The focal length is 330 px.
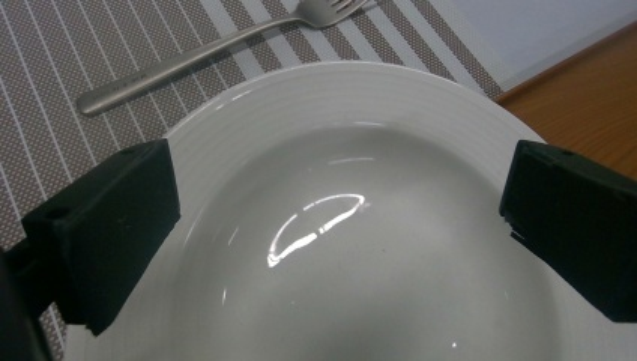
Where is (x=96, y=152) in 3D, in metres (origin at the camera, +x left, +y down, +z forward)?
(0.111, -0.014, 0.162)

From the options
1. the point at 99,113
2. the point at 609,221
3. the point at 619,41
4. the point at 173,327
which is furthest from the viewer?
the point at 619,41

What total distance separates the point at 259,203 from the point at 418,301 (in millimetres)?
84

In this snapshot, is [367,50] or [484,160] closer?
[484,160]

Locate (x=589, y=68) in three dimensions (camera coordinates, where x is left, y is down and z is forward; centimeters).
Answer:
(-17.5, -7.2, 20.8)

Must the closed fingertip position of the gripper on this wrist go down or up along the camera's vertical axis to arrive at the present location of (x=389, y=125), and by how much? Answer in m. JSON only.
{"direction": "up", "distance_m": 0.021}

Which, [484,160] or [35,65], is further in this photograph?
[35,65]

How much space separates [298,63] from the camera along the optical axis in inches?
7.50

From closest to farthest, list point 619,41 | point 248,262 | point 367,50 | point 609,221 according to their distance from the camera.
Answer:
point 609,221 → point 248,262 → point 367,50 → point 619,41

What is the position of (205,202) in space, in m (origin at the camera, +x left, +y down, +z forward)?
(0.046, 0.009, 0.132)

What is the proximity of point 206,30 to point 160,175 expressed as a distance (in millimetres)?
147

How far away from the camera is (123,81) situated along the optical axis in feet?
0.58

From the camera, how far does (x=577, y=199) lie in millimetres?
67

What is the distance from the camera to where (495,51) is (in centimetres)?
21.0

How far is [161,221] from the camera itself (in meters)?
0.08

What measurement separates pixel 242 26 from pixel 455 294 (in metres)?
0.19

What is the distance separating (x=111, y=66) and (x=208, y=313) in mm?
144

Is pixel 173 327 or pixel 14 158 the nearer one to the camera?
pixel 173 327

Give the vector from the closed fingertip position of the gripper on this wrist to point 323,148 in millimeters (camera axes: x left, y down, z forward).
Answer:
(2, -11, 45)

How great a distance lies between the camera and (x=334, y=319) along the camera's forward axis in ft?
0.46

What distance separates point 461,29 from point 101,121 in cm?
22.3

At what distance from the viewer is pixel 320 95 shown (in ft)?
0.49

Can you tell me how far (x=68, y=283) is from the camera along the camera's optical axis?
0.06 meters

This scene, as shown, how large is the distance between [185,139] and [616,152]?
233mm

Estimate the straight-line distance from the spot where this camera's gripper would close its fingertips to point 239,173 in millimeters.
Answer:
50

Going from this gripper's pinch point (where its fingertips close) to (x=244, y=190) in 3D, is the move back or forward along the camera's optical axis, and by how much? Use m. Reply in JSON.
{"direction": "forward", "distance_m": 0.034}

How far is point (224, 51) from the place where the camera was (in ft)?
0.62
